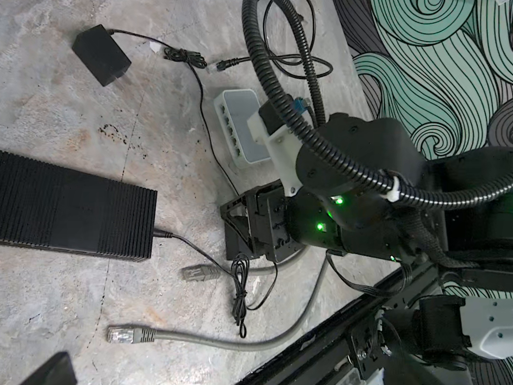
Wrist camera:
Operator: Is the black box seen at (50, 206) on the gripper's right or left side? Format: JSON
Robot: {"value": "left"}
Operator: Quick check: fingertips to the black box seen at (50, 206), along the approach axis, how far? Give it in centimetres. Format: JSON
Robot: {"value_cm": 17.4}
